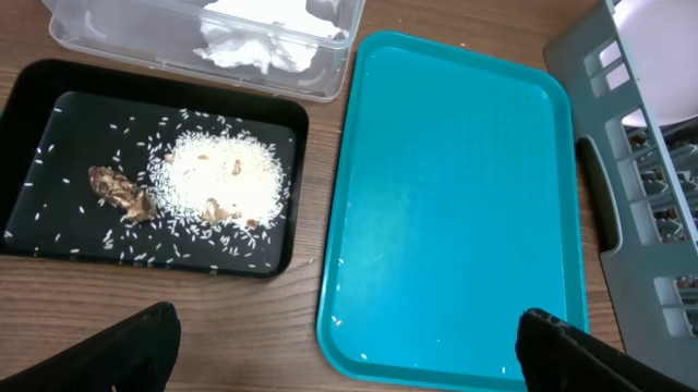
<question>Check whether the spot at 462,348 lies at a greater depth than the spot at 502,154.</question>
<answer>no</answer>
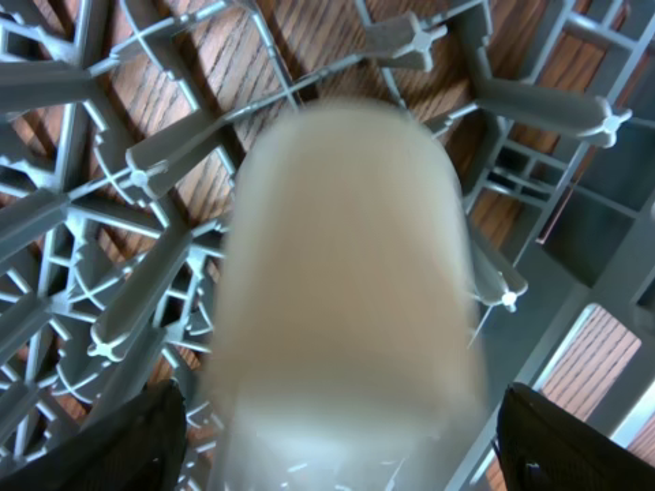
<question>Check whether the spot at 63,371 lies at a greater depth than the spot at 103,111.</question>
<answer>yes</answer>
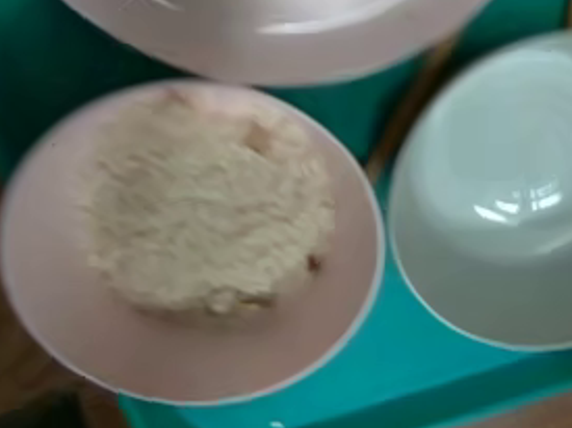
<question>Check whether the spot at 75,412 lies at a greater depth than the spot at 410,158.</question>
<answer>no</answer>
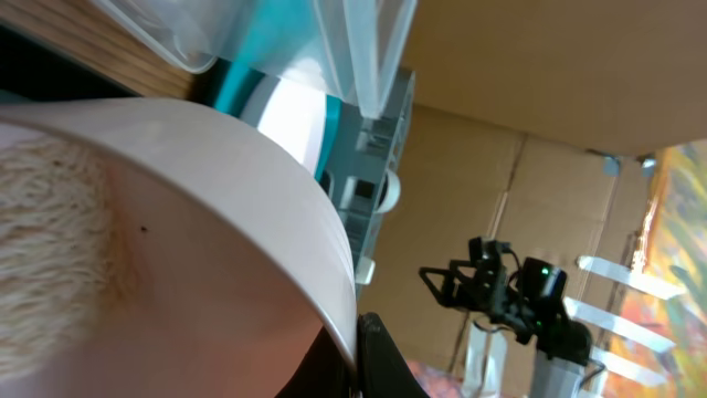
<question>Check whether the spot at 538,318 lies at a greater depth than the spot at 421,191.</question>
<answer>no</answer>
